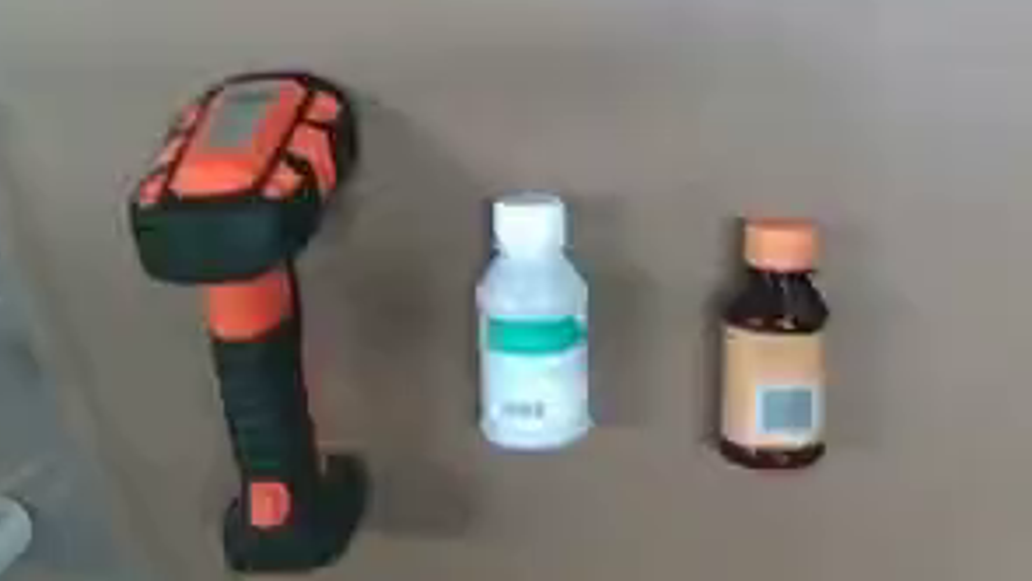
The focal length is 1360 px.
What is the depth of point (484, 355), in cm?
55.4
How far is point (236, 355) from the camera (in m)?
0.506
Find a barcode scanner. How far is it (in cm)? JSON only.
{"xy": [257, 159], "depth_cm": 49.1}
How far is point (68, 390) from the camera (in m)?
0.600
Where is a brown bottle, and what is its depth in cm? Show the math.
Pixel: (778, 309)
Endpoints: (770, 467), (777, 222)
Span in pixels = √((777 - 770)² + (467 - 222)²) = 245 px
Real span ≈ 10.0 cm
Depth = focal length × real span / span in pixels = 1360 × 10.0 / 245 = 55.5 cm
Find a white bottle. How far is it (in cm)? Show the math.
Pixel: (526, 292)
Endpoints: (528, 193), (536, 449)
Span in pixels = √((536 - 528)² + (449 - 193)²) = 256 px
Real span ≈ 10.3 cm
Depth = focal length × real span / span in pixels = 1360 × 10.3 / 256 = 54.7 cm
